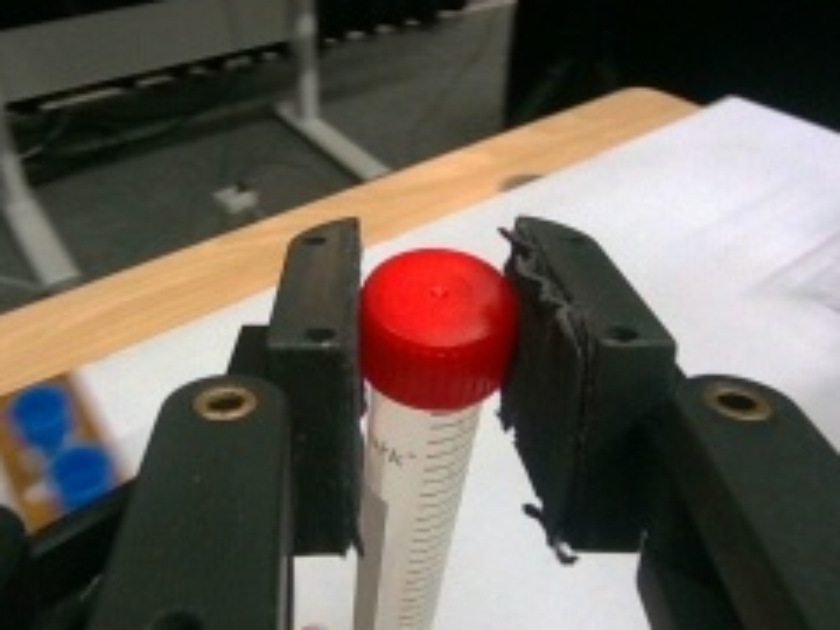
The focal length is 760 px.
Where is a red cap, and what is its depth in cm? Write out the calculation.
Pixel: (439, 306)
Opposite edges: (439, 250), (439, 407)
Size in the image = 407 - 250 = 157 px
Physical size ≈ 1.9 cm
Depth = focal length × physical size / size in the image = 760 × 1.9 / 157 = 9.2 cm
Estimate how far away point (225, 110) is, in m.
2.11
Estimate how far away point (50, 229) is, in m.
1.58
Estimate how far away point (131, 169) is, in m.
1.84
